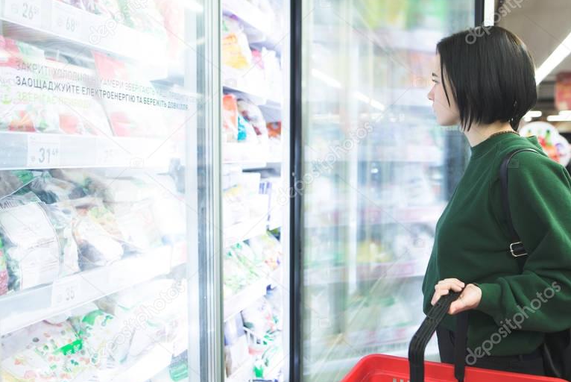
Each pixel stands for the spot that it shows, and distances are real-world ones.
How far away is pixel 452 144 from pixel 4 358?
209cm

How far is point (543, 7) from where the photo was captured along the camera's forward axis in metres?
7.59

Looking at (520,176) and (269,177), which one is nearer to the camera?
(520,176)

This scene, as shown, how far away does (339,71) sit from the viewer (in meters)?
2.65

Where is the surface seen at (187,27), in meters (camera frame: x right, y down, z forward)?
(-0.32, -0.54, 1.63)

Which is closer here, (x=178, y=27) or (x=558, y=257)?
(x=558, y=257)

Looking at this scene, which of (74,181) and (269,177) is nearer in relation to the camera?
(74,181)

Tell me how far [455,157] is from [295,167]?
0.81 metres

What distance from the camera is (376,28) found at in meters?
2.63

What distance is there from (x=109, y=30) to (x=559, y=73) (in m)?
9.70

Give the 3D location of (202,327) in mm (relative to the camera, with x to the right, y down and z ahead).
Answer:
(-291, 476, 1700)

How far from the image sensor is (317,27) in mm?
2506

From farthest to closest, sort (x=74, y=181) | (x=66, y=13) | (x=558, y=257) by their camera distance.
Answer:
1. (x=74, y=181)
2. (x=66, y=13)
3. (x=558, y=257)

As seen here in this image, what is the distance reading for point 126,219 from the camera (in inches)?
62.4

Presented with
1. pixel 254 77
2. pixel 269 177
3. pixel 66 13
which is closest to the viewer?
pixel 66 13

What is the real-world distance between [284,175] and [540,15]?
24.4 feet

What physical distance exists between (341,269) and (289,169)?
67cm

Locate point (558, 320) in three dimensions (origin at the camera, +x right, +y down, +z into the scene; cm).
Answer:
(56, 26, 99)

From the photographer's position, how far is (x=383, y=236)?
278cm

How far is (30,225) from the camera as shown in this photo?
3.95ft

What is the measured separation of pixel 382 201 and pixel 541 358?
1633mm

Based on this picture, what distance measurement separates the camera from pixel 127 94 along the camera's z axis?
1492 millimetres

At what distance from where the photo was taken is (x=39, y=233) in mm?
1205
